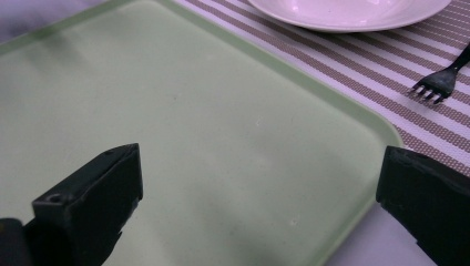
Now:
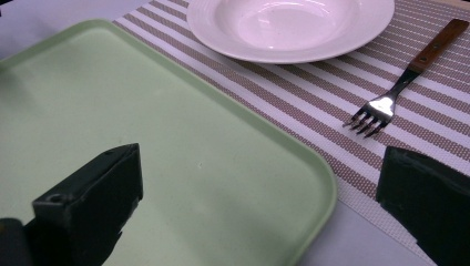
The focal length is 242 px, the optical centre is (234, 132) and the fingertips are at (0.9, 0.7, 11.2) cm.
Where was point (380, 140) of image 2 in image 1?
[441, 111]
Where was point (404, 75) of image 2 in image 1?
[462, 55]
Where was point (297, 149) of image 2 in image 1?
[358, 112]
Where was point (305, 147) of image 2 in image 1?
[368, 110]
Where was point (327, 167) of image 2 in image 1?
[394, 131]
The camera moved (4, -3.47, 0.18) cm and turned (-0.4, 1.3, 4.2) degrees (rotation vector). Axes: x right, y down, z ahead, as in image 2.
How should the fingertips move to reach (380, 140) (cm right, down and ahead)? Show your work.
Match in image 1: (441, 111)
Lens distortion: small
Corrected for the turn = (441, 111) rotated by (0.4, -1.3, -4.2) degrees = (430, 95)
Parallax in x = 430 - 380 = 50 px
Pixels from centre = 430 - 234 = 196 px
Depth = (focal length · move right - pixels from centre · move ahead) / parallax = (242 · 4 - 196 · 0.18) / 50 = (968 - 35.28) / 50 = 932.72 / 50 = 18.7 cm
Right of the camera = (x - centre x) · depth / focal length = (380 - 234) · 18.7 / 242 = 11.3 cm
Down from the camera = (y - centre y) · depth / focal length = (140 - 132) · 18.7 / 242 = 0.6 cm
Offset = (right, down, depth) - fingertips = (11.3, 0.6, 18.7) - (0.9, 0.7, 11.2) = (10.4, -0.1, 7.5) cm
If I closed now, would that point be between the fingertips? no
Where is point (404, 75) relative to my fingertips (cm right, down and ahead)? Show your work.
Match in image 1: (462, 55)
Lens distortion: small
Corrected for the turn = (462, 55) rotated by (0.4, -1.3, -4.2) degrees = (446, 39)
Parallax in x = 446 - 404 = 42 px
Pixels from centre = 446 - 234 = 212 px
Depth = (focal length · move right - pixels from centre · move ahead) / parallax = (242 · 4 - 212 · 0.18) / 42 = (968 - 38.16) / 42 = 929.84 / 42 = 22.1 cm
Right of the camera ≈ 15.7 cm
Down from the camera ≈ -5.3 cm
Offset = (right, down, depth) - fingertips = (15.7, -5.3, 22.1) - (0.9, 0.7, 11.2) = (14.8, -6.0, 10.9) cm
If I closed now, would that point be between the fingertips? no
